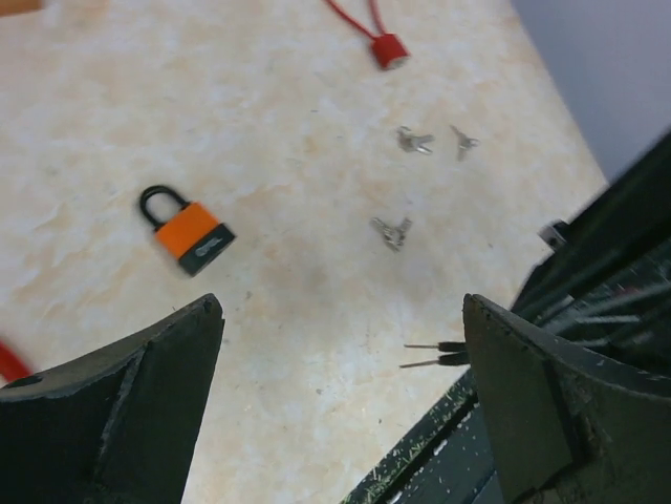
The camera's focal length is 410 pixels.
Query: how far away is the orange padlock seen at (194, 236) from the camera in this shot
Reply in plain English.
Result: In this image, the depth of the orange padlock seen at (194, 236) is roughly 304 millimetres.
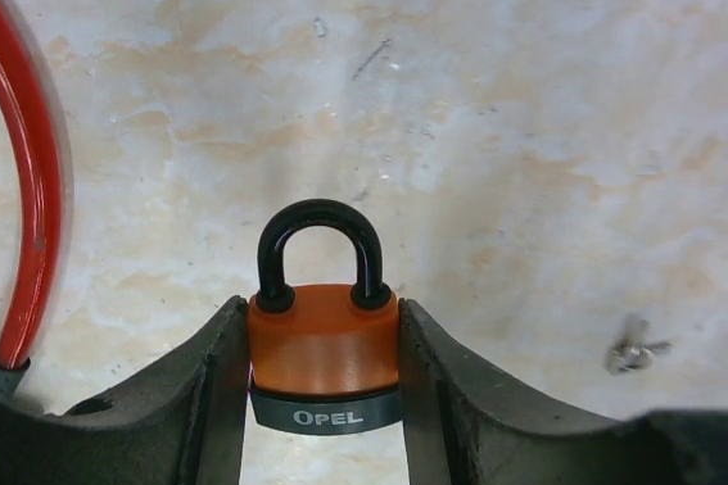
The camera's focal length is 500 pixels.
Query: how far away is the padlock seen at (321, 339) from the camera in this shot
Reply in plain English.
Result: In this image, the depth of the padlock seen at (321, 339) is roughly 129 millimetres.
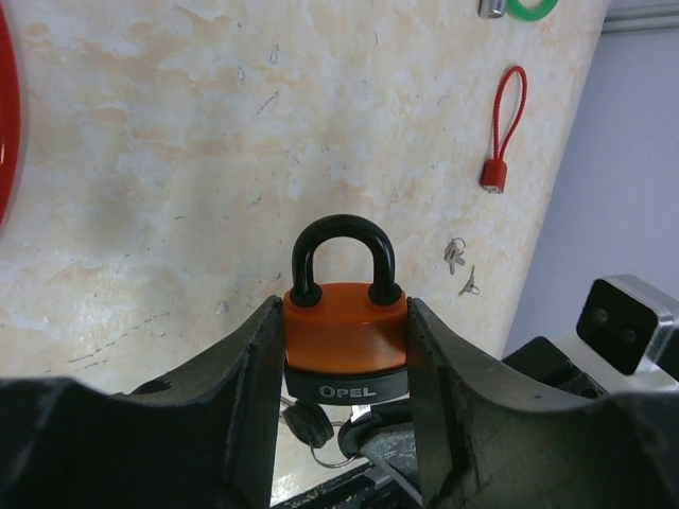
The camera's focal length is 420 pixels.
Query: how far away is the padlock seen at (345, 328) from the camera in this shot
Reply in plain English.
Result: In this image, the depth of the padlock seen at (345, 328) is roughly 127 millimetres.
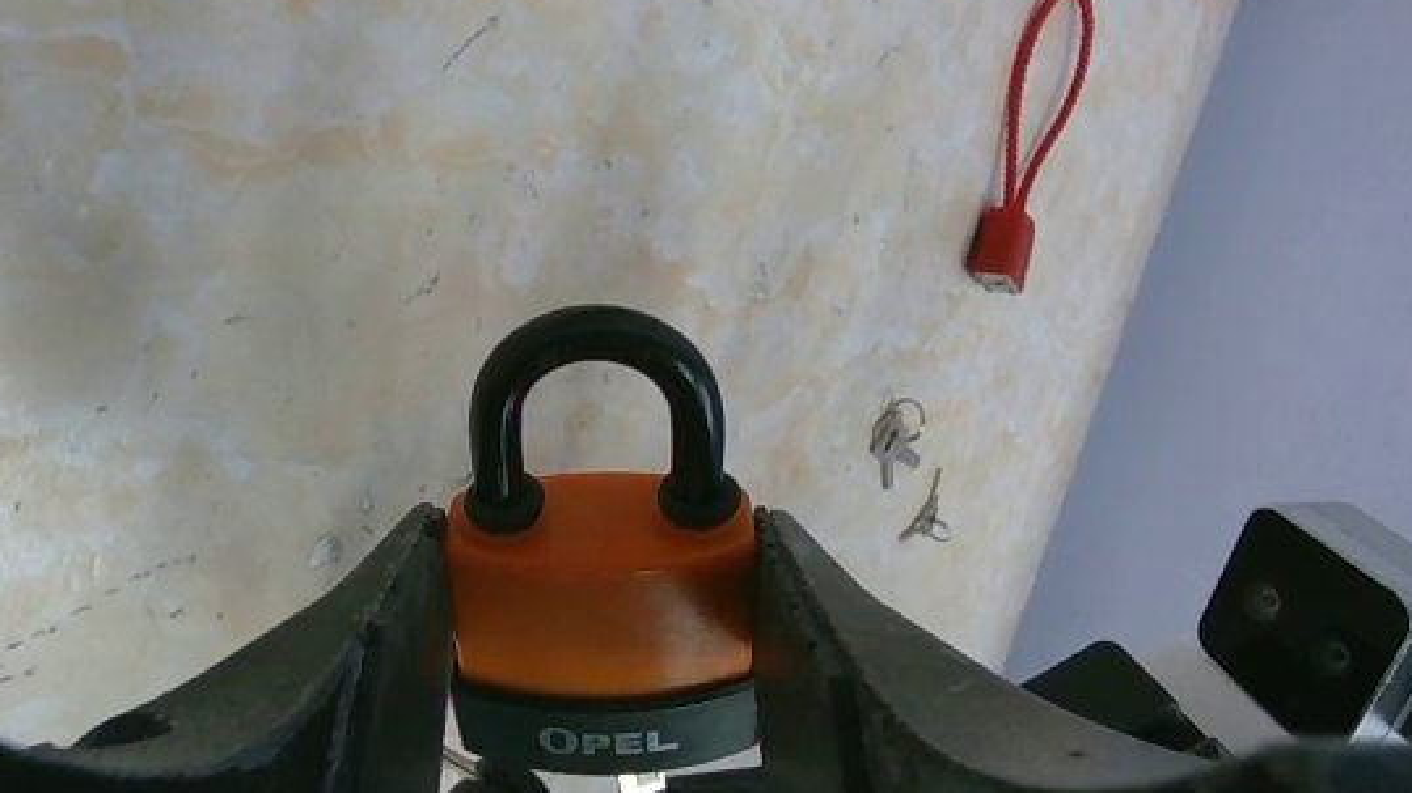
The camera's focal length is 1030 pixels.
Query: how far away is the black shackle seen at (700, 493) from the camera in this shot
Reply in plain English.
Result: In this image, the depth of the black shackle seen at (700, 493) is roughly 133 millimetres.
